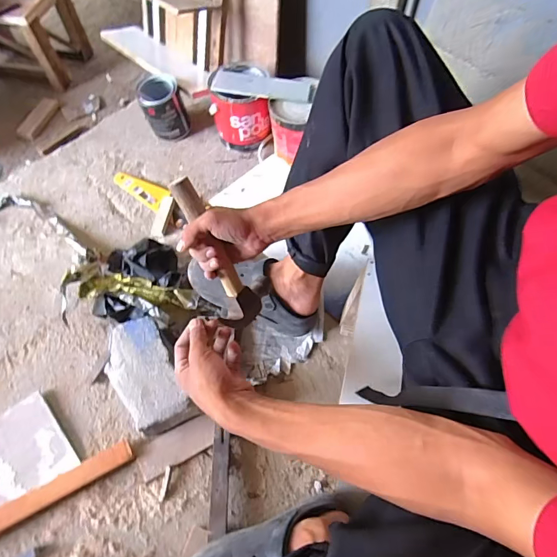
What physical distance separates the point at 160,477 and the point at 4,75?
1319mm

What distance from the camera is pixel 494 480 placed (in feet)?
0.953

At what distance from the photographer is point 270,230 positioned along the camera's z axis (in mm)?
505

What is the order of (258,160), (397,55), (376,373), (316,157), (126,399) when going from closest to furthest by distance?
1. (397,55)
2. (376,373)
3. (316,157)
4. (126,399)
5. (258,160)

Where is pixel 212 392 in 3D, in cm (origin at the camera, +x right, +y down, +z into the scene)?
(-7.1, 12.3, 42.3)

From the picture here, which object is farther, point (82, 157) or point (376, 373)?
point (82, 157)

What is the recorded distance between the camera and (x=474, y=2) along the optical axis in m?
0.709

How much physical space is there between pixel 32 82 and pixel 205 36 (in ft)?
2.159

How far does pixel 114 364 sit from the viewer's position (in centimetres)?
72.8

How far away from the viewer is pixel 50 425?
0.730 m

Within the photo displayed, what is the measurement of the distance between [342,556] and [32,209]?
1.011m

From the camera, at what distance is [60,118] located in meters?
1.171

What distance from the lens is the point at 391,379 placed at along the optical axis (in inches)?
21.81

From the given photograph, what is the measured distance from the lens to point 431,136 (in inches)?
15.45

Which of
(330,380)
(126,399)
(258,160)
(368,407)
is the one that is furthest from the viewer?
(258,160)

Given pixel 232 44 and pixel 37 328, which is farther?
pixel 232 44

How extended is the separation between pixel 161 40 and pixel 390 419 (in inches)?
47.30

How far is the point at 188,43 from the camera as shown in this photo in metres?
1.079

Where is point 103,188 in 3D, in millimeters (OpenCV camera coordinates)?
(-447, -230, 1015)

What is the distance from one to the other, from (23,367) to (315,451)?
0.700 m

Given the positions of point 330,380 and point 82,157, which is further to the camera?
point 82,157

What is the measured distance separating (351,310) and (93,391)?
52.4cm

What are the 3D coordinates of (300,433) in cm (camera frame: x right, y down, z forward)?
(2.2, 15.2, 38.3)
